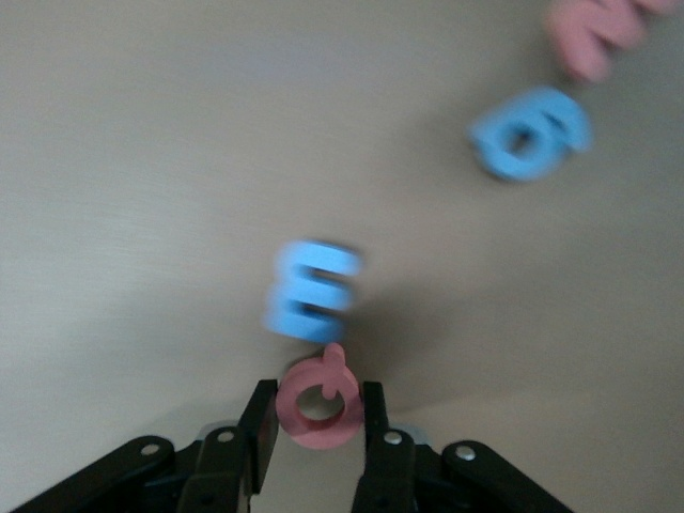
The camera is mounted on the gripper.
Q1. How much distance separates the camera from the blue rounded letter at x=526, y=134? Measure in centimeters.
A1. 14.2

Q2. Let me know the depth of pixel x=0, y=221. Measure in centimeters.
A2. 16.2

Q3. Please report the distance between the lens and pixel x=277, y=387. Measure in centimeters.
A3. 15.8

Q4. Please tell me the depth of pixel x=135, y=136 as seen from the camera. Measure in centimeters.
A4. 15.3

Q5. camera to pixel x=278, y=221 distance pls
Measure in centimeters.
A5. 15.5

